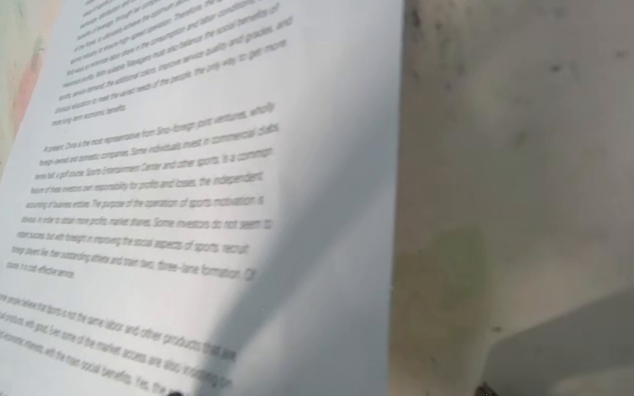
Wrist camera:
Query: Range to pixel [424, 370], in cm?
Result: 10.8 cm
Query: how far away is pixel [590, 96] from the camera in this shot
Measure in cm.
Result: 7.7 cm
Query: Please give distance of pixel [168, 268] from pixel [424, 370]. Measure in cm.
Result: 8.6 cm
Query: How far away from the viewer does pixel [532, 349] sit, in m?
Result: 0.089 m
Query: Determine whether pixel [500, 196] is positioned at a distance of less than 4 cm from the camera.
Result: no
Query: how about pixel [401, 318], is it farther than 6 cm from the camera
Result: yes
